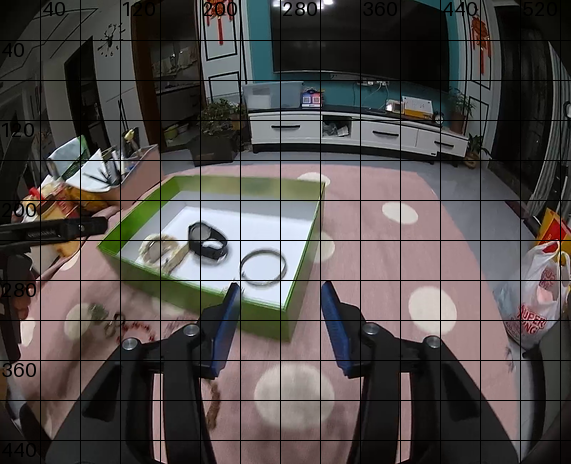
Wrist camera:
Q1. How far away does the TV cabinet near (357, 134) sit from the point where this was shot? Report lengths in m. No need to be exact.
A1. 1.6

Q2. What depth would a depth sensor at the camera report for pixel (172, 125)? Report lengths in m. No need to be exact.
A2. 2.7

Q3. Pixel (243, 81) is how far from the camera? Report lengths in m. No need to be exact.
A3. 1.7

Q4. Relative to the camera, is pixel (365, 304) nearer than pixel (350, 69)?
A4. Yes.

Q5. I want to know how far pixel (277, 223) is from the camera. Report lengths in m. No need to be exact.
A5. 0.4

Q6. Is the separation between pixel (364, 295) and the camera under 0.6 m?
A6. Yes.

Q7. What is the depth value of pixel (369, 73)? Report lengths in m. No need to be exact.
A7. 1.4

